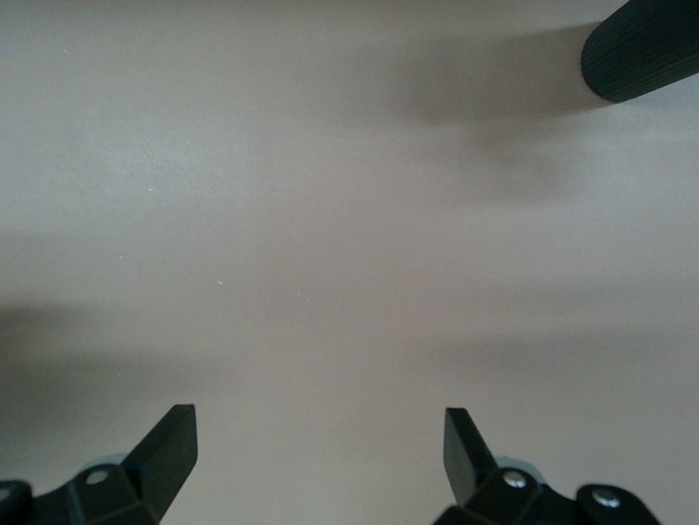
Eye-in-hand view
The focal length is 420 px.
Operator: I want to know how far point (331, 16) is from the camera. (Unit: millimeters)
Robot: 495mm.
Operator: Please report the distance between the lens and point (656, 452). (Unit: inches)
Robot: Roughly 22.0in.
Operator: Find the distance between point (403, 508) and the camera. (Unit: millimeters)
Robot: It's about 579mm away.
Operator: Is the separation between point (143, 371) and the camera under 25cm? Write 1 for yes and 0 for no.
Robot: 0
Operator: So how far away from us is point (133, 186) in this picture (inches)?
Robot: That's 20.8in.
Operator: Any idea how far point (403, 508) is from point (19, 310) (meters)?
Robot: Around 0.583m, point to point.
